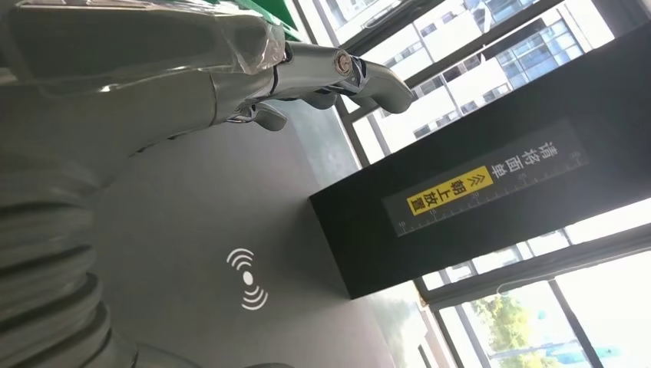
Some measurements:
Operator: Find the depth of the point at x=158, y=340. Answer in a sentence.
Robot: Along the camera's viewing axis, the point at x=158, y=340 is 189 mm out.
